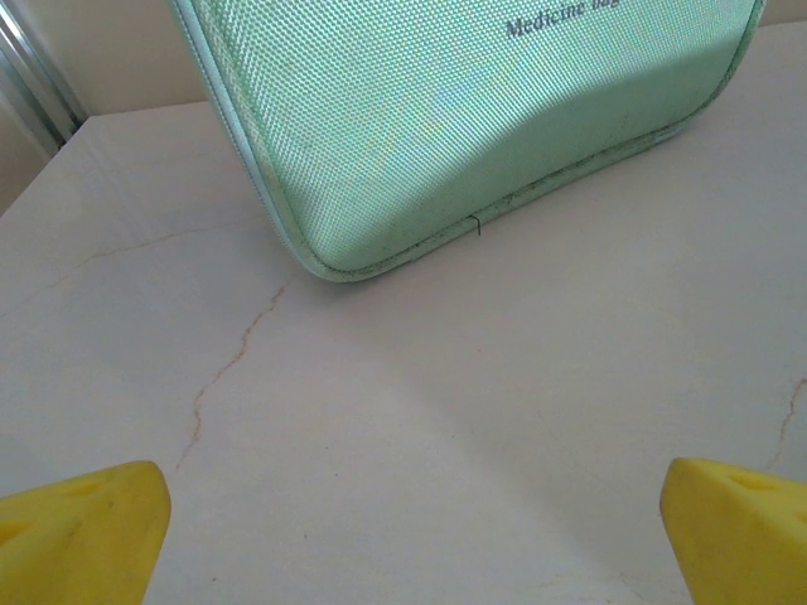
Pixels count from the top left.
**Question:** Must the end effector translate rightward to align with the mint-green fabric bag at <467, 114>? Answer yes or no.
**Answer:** yes

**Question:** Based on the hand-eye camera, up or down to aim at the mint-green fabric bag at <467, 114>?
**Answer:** Up, as the camera sees it.

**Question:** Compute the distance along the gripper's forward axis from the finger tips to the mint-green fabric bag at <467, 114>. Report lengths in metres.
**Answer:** 0.131 metres ahead.

